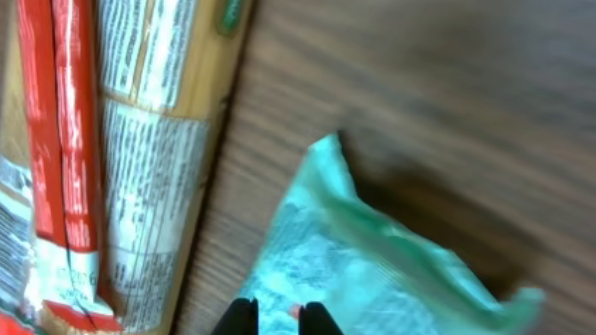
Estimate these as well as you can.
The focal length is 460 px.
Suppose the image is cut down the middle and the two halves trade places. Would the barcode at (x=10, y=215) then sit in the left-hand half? No.
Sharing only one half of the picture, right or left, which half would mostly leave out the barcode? Right.
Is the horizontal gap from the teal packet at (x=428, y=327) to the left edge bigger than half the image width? Yes.
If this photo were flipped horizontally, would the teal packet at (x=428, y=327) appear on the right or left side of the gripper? Left.
